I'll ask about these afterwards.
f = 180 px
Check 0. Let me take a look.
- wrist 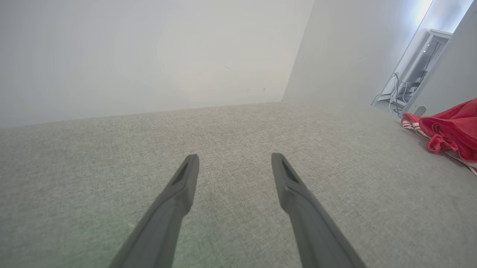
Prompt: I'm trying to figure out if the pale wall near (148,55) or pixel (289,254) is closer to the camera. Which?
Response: pixel (289,254)

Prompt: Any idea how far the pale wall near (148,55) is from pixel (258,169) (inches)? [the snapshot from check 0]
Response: ~13.8in

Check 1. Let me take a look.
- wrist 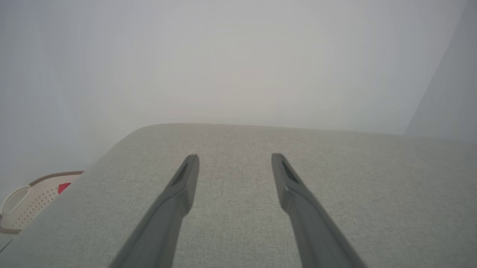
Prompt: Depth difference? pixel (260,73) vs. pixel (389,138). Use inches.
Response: ~8.9in

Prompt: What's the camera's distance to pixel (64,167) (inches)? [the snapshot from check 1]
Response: ~30.3in

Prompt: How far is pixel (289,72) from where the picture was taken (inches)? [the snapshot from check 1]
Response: ~24.4in

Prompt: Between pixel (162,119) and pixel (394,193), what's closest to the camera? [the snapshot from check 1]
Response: pixel (394,193)

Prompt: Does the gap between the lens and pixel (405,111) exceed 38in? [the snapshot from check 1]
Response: no

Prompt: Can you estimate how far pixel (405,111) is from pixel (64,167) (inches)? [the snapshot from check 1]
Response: ~56.7in

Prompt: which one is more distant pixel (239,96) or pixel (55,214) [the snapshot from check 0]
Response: pixel (239,96)

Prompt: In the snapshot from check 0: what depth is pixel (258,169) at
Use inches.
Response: ~7.2in

